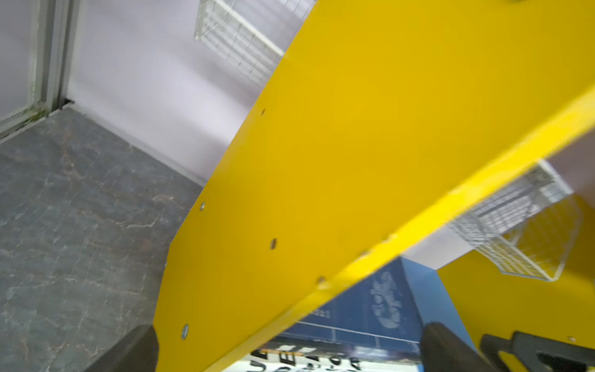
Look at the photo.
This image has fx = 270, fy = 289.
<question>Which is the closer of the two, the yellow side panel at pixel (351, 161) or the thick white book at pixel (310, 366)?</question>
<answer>the yellow side panel</answer>
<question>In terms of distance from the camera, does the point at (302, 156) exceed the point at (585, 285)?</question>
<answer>no</answer>
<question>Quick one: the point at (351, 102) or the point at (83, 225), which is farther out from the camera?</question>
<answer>the point at (83, 225)</answer>
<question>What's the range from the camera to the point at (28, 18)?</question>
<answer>350 millimetres</answer>
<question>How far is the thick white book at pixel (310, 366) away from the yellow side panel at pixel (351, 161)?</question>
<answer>176 millimetres</answer>
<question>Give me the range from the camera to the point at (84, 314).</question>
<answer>286 millimetres</answer>
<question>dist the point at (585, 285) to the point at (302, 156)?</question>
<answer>500 millimetres</answer>
